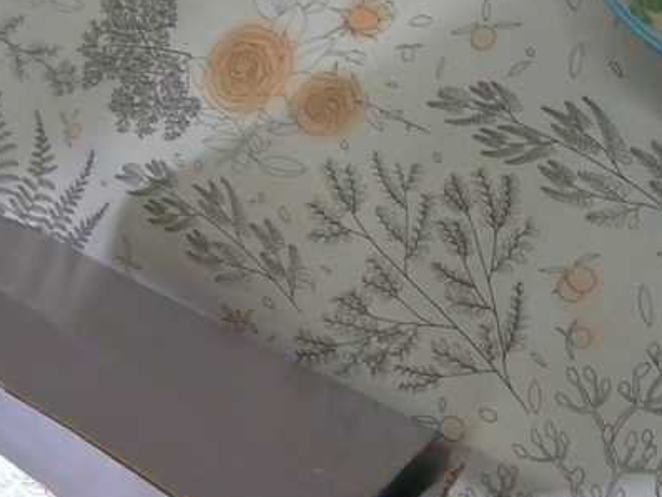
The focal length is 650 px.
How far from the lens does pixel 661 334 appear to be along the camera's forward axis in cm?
22.7

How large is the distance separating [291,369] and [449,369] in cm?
5.9

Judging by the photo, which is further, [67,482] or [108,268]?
[108,268]

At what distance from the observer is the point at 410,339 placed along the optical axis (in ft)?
0.815

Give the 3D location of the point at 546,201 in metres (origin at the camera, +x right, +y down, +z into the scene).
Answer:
(0.077, -0.016, 0.245)

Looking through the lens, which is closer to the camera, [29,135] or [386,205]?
[386,205]

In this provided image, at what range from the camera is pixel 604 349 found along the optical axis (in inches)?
9.06

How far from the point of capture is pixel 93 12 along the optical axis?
319mm

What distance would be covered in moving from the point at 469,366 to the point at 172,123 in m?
0.167

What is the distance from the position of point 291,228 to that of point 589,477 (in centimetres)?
14.3

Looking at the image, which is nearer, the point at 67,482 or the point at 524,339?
the point at 67,482

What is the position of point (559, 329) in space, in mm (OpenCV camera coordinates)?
(80, 29, 235)

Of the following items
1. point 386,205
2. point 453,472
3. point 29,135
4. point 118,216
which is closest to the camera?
point 453,472

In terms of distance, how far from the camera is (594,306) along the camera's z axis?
234 millimetres

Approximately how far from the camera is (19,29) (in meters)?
0.331

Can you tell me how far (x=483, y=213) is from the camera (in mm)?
250

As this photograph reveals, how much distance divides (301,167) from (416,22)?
0.072m

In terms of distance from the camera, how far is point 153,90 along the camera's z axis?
0.987ft

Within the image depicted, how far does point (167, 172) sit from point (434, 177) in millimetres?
118

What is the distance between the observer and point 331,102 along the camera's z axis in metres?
0.275

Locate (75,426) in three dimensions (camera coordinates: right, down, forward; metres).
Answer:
(-0.043, 0.030, 0.103)

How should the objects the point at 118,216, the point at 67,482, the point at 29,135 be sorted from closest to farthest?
the point at 67,482
the point at 118,216
the point at 29,135

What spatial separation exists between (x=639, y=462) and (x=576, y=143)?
0.369 ft
